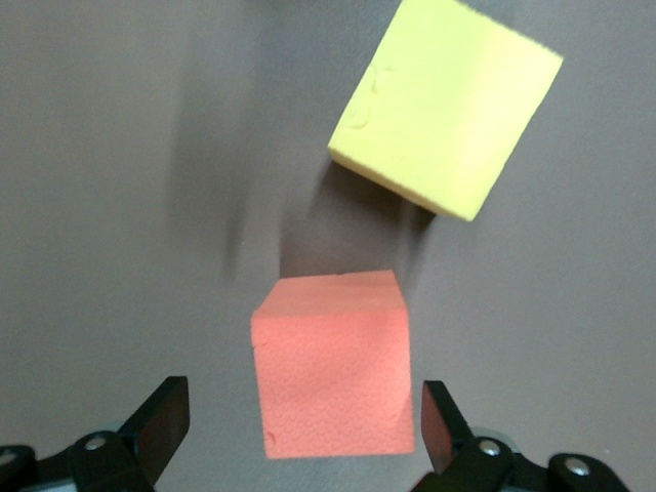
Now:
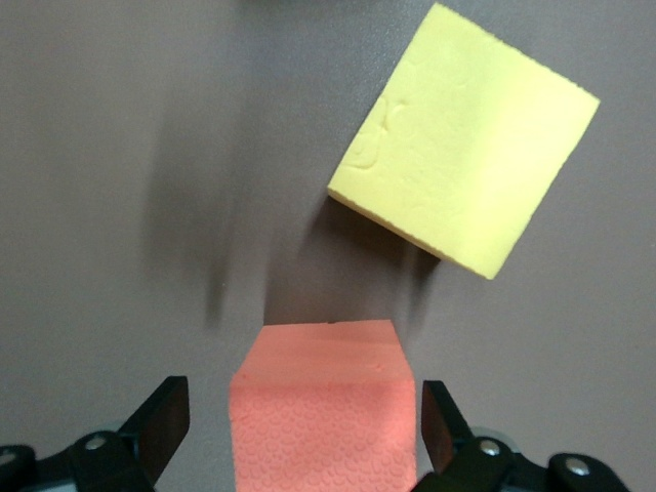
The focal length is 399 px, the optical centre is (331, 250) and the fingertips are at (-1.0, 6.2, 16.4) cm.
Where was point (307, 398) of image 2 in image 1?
[317, 326]
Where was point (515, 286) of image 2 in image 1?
[504, 237]
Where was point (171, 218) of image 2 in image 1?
[193, 186]
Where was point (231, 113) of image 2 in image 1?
[243, 89]
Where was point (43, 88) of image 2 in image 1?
[74, 73]
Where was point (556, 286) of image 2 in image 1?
[542, 235]
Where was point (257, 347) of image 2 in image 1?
[274, 293]
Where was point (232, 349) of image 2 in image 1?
[250, 300]
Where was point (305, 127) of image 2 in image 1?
[310, 99]
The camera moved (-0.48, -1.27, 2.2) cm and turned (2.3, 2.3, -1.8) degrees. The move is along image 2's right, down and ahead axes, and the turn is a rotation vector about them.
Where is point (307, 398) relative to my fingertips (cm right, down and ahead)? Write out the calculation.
In image 1: (317, 326)
Lens distortion: small
Without the rotation = (317, 326) rotated by (-2.3, -2.3, 1.8) degrees = (298, 342)
Parallax in y = 342 − 398 = -56 px
Pixels from centre = 342 − 250 = 92 px
Depth = (focal length × move down − pixels from centre × move ahead) ÷ parallax = (399 × (-1.27) − 92 × 2.2) ÷ (-56) = (-506.73 − 202.4) ÷ (-56) = -709.13 ÷ (-56) = 12.7 cm
Right of the camera = (x − centre x) × depth ÷ focal length = (307 − 331) × 12.7 ÷ 399 = -0.8 cm
Down from the camera = (y − centre y) × depth ÷ focal length = (398 − 250) × 12.7 ÷ 399 = 4.7 cm
Offset = (right, down, depth) − fingertips = (-0.8, 4.7, 12.7) − (-1.0, 6.2, 16.4) = (0.2, -1.5, -3.7) cm
Would the fingertips close on that exact spot? maybe
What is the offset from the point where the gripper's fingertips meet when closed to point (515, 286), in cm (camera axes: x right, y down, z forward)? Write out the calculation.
In image 1: (504, 237)
Lens distortion: small
Without the rotation = (504, 237) rotated by (-2.3, -2.3, 1.8) degrees = (485, 258)
Parallax in x = 485 − 515 = -30 px
Pixels from centre = 485 − 331 = 154 px
Depth = (focal length × move right − pixels from centre × move ahead) ÷ parallax = (399 × (-0.48) − 154 × 2.2) ÷ (-30) = (-191.52 − 338.8) ÷ (-30) = -530.32 ÷ (-30) = 17.7 cm
Right of the camera = (x − centre x) × depth ÷ focal length = (515 − 331) × 17.7 ÷ 399 = 8.2 cm
Down from the camera = (y − centre y) × depth ÷ focal length = (286 − 250) × 17.7 ÷ 399 = 1.6 cm
Offset = (right, down, depth) − fingertips = (8.2, 1.6, 17.7) − (-1.0, 6.2, 16.4) = (9.2, -4.6, 1.3) cm
Would the fingertips close on that exact spot? no
